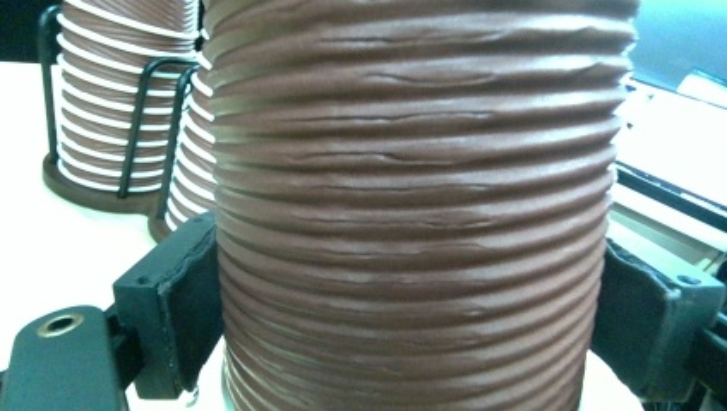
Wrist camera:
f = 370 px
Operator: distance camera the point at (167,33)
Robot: ~25.9 cm
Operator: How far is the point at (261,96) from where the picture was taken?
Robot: ~5.4 cm
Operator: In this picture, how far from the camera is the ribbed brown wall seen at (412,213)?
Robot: ~4.9 cm
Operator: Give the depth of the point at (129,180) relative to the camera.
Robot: ~29.4 cm
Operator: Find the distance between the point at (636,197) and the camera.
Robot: ~135.9 cm
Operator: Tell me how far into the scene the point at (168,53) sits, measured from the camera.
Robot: ~26.6 cm
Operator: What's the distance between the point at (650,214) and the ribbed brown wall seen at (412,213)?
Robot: ~166.7 cm
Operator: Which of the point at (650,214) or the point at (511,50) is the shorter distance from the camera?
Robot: the point at (511,50)
